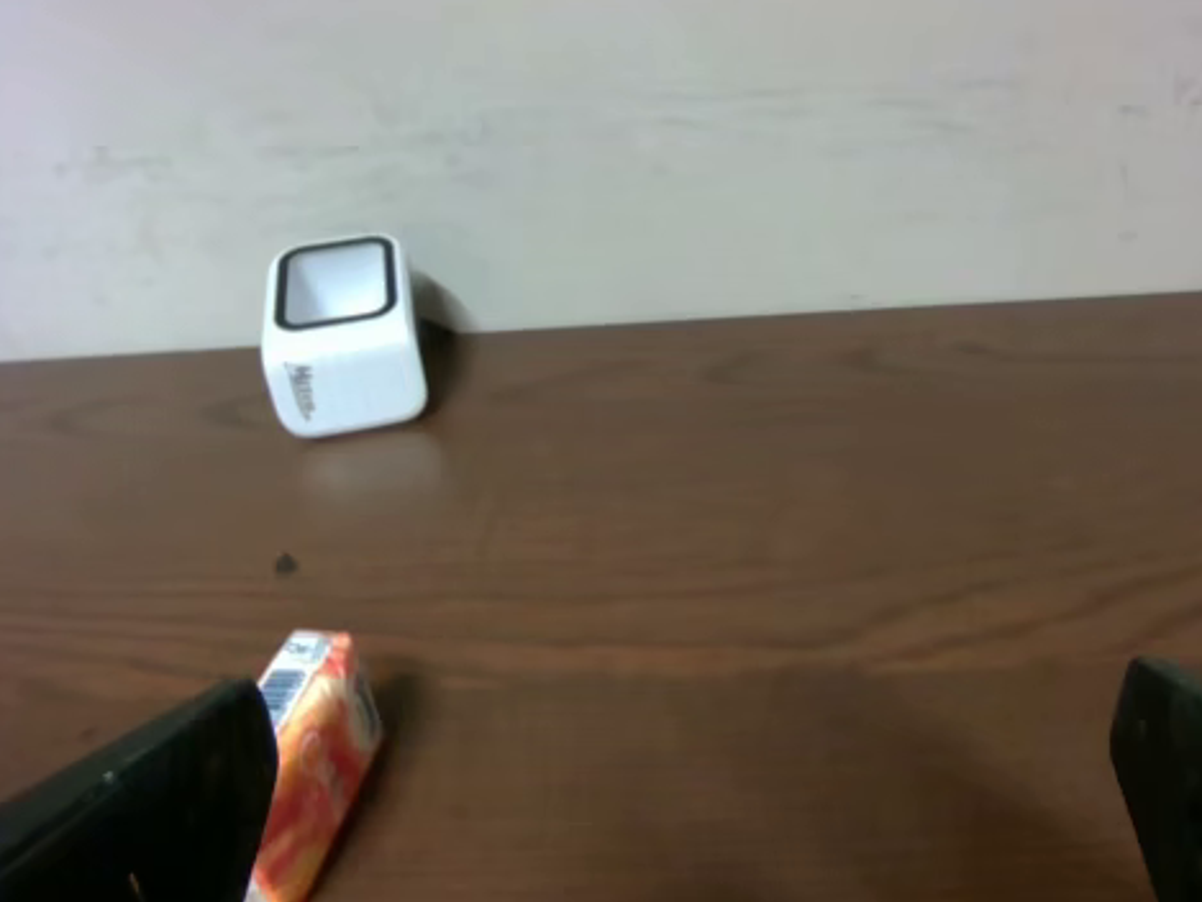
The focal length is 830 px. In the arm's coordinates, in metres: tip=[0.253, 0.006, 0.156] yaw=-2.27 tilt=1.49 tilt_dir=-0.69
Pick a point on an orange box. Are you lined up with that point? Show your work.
Orange box: pixel (313, 682)
Spot straight below the gripper: below the picture
Gap right in the picture ≈ -0.124 m
Gap up in the picture ≈ 0.121 m
Picture right, in the arm's axes = (cos(yaw), sin(yaw)) = (cos(-2.27), sin(-2.27)) = (-0.644, -0.765)
Picture up, in the arm's axes = (-sin(yaw), cos(yaw)) = (0.765, -0.644)
Move = gap right × picture right + gap up × picture up = -0.124 × (-0.644, -0.765) + 0.121 × (0.765, -0.644) = (0.172, 0.017) m
Goal = tip + move = (0.253, 0.006) + (0.172, 0.017) = (0.425, 0.023) m
Length of the move = √(0.172² + 0.017²) = 0.173 m
Lined up (within 0.02 m)? 0.173 ≥ 0.02, so no
